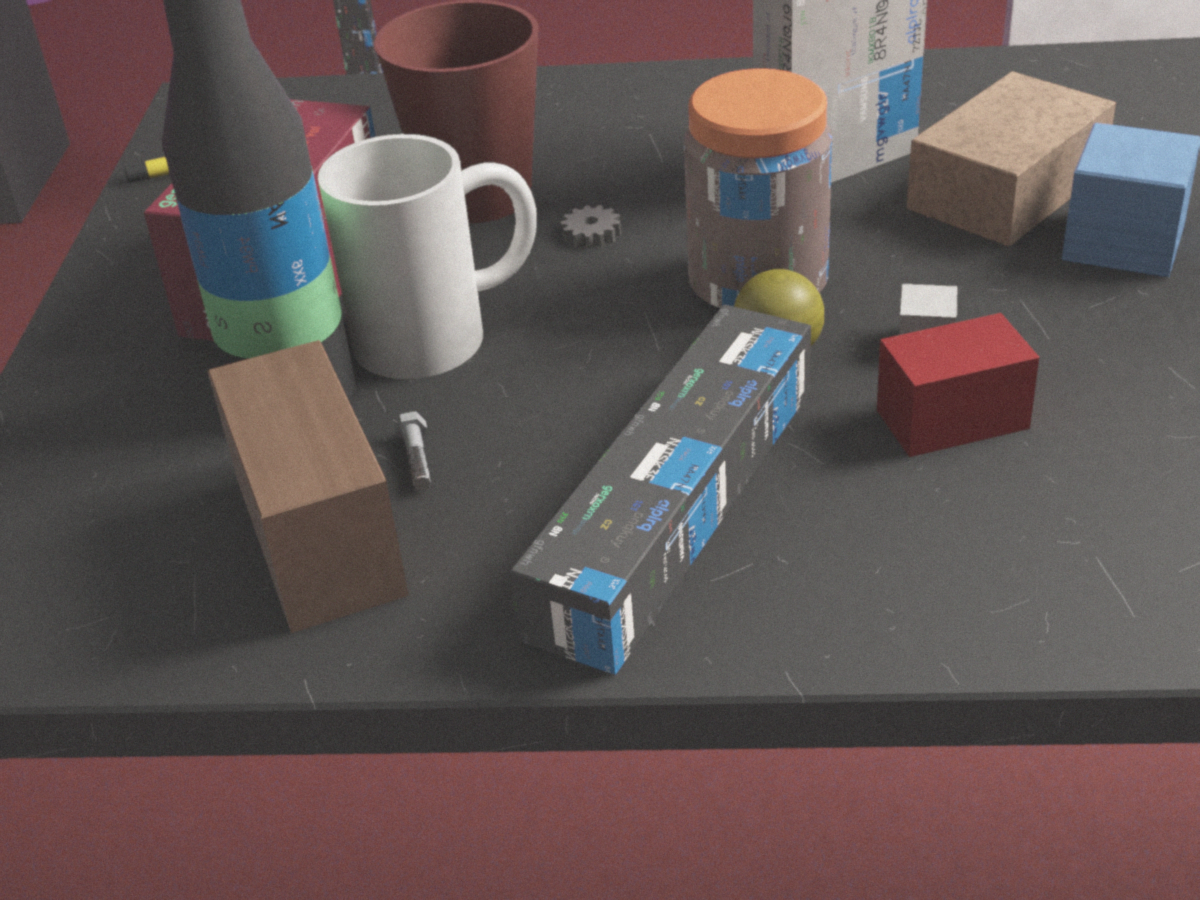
- Say how much deeper the box at 1003,157 sits than the block at 956,384. Report lengths in centimetres.
- 13 cm
- I need to know if the cup at 470,96 is closer than 50 cm to the camera. Answer yes or no.
- No
- Relative to the camera, is the bolt at 412,439 nearer than the spot at pixel 285,795? Answer yes or no.
- Yes
- Estimate how far from the lens the spot at pixel 422,738 is. Report lengths in centimetres.
- 62 cm
